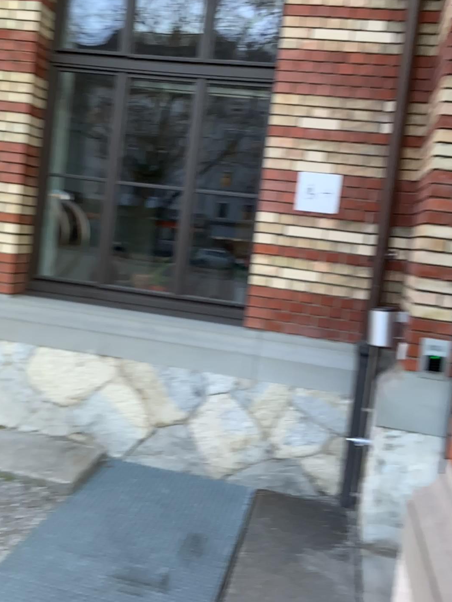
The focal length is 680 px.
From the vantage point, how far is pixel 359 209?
432cm

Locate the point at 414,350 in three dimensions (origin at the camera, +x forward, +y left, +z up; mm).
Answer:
(3749, -1010, -263)

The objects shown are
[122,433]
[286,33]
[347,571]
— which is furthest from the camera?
[122,433]

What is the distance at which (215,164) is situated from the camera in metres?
4.83

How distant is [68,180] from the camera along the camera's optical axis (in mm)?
4878

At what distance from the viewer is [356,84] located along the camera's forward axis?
4.31 metres

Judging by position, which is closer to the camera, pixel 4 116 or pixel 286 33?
pixel 286 33

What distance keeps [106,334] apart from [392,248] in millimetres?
1961

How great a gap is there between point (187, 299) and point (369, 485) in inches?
72.1

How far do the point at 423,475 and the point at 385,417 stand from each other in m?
0.34

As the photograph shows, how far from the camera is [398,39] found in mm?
4236

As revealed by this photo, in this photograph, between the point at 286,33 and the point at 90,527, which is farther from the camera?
the point at 286,33

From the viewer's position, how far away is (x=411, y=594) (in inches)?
69.5

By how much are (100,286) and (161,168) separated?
963 millimetres

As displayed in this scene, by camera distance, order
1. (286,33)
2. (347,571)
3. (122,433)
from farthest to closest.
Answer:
(122,433)
(286,33)
(347,571)

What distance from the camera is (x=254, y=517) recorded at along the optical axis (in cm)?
399

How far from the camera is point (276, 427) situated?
14.8ft

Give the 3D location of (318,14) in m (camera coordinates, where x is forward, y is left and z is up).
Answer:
(4.33, -0.60, 1.85)

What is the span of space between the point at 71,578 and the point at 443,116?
2868mm

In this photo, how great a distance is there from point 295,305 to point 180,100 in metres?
1.67

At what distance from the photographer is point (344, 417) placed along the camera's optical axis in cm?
443

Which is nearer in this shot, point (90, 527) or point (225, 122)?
point (90, 527)

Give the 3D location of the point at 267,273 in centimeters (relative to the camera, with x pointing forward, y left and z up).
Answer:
(453, -27, 18)
